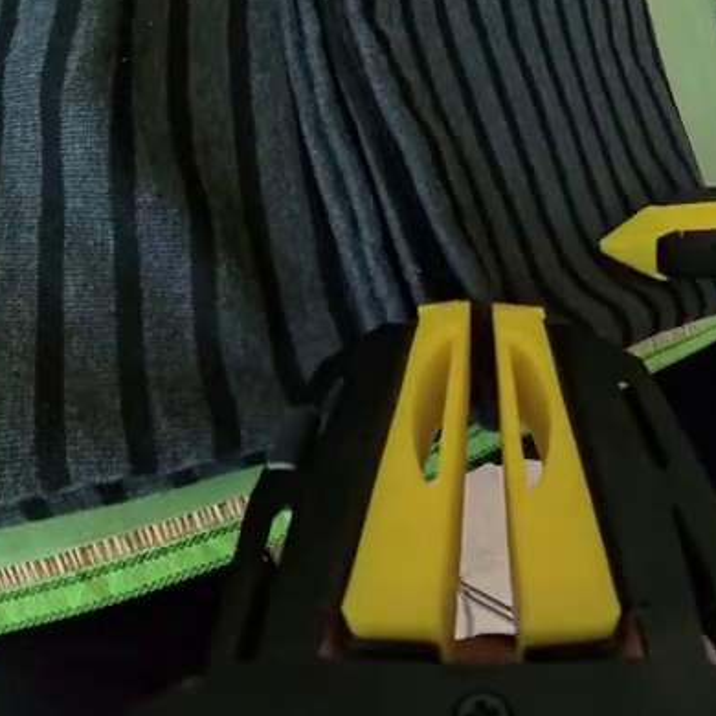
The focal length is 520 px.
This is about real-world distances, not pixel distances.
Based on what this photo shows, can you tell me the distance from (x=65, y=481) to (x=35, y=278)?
0.080 metres

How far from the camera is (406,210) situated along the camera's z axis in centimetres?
24.1

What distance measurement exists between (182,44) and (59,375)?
0.167 meters

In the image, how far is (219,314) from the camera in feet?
0.721

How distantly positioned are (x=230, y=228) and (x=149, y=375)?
74mm

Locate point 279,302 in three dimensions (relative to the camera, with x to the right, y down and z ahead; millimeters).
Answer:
(-36, -25, 239)

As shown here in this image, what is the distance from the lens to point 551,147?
310mm

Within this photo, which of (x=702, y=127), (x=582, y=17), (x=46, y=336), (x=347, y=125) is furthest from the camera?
(x=702, y=127)

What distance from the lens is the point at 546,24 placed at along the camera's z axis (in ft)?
1.036

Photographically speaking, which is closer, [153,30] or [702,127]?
[153,30]

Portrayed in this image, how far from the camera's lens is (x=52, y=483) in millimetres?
174

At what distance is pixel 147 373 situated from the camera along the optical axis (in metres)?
0.202

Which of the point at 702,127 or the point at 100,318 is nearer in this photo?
the point at 100,318

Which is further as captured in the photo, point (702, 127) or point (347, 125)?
point (702, 127)

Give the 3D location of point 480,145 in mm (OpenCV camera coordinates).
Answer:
(68, -124, 279)

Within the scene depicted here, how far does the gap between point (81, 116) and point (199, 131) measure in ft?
0.194

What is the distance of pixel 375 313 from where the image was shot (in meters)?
0.246

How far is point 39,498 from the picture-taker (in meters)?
0.185

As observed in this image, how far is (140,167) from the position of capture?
0.202 m

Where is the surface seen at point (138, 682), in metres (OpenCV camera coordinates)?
(-0.113, 0.152, 0.214)

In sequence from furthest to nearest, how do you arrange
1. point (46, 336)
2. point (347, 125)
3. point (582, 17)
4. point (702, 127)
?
point (702, 127), point (582, 17), point (347, 125), point (46, 336)

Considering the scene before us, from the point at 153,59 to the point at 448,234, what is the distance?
16.7 cm

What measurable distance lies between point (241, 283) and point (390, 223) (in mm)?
75
